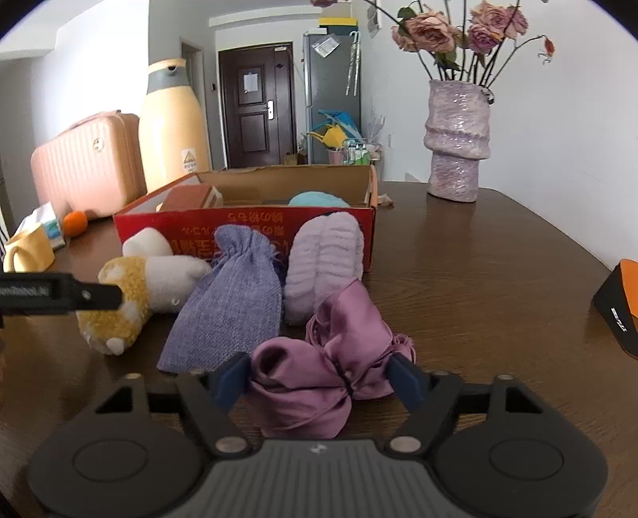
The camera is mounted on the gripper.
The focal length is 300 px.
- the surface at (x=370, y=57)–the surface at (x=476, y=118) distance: 220.4 cm
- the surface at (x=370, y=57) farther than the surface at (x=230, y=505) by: 188.1 cm
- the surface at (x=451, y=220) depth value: 43.9 cm
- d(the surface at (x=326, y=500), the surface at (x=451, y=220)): 47.1 cm
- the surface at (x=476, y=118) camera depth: 42.2 cm
